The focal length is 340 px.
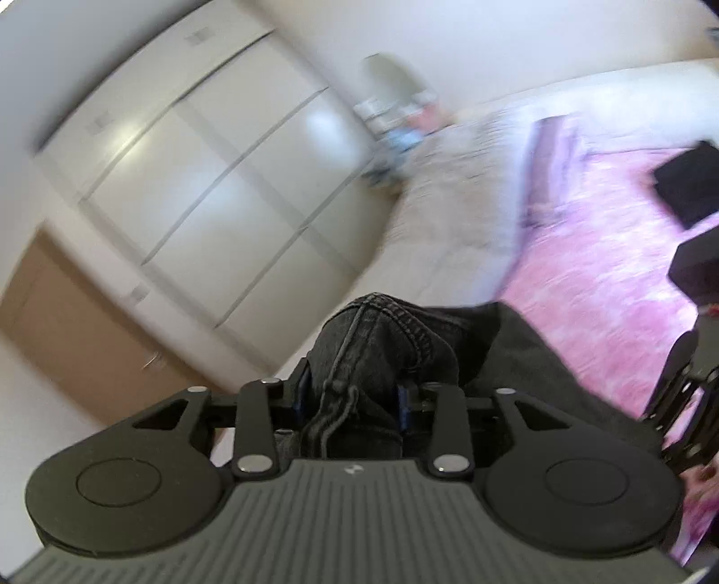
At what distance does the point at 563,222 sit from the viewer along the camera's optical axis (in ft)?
2.838

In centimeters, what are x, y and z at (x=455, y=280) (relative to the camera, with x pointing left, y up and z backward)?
(-27.0, 2.6, -92.6)

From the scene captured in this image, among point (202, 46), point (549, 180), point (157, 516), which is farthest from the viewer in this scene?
point (202, 46)

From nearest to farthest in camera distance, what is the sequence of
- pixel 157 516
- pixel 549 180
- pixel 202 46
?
1. pixel 157 516
2. pixel 549 180
3. pixel 202 46

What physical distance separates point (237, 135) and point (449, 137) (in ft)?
3.919

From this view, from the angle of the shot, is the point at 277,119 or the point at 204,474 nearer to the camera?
the point at 204,474

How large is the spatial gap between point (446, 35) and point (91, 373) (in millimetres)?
2646

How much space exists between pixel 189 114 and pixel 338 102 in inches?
36.11

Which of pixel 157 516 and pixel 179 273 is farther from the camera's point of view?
pixel 179 273

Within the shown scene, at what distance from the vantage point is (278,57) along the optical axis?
5.389ft

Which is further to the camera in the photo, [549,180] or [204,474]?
[549,180]

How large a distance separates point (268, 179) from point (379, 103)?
0.865m

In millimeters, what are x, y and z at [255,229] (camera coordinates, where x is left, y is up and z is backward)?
(610, 350, -1834)

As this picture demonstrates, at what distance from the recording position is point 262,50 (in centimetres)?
158.6

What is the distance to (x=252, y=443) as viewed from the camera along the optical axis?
6.8 cm

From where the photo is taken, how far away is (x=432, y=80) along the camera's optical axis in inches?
58.98

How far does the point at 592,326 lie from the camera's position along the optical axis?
605 millimetres

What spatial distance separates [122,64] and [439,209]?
199.0cm

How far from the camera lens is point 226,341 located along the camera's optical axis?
1.878 meters

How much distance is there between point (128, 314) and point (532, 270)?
1.943 metres

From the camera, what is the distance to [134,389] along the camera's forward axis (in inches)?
63.04

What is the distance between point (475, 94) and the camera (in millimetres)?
1393

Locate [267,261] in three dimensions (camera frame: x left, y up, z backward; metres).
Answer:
(0.550, 0.169, -1.899)
